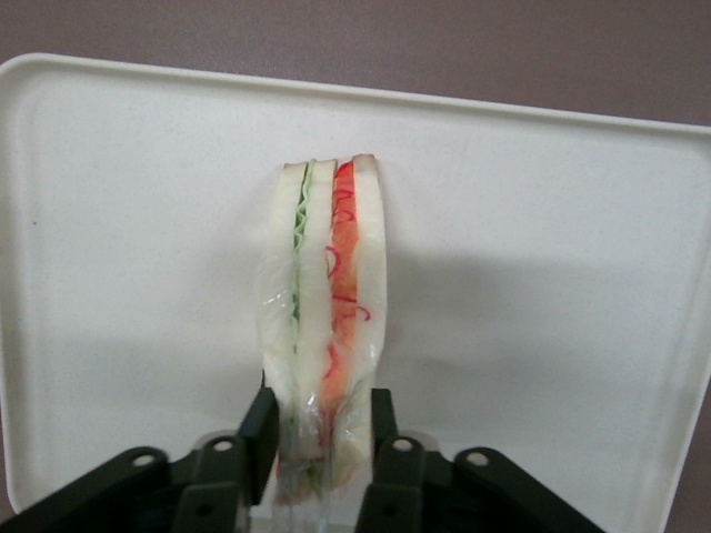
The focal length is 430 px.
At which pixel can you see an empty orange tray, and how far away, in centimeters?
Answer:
Empty orange tray not found
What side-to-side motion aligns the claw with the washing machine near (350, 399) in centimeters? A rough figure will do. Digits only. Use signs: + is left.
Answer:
Not visible
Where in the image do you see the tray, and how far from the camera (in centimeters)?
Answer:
(533, 222), 22 centimetres
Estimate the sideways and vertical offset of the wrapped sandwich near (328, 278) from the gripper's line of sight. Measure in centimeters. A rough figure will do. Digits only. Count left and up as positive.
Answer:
[+0, +5]
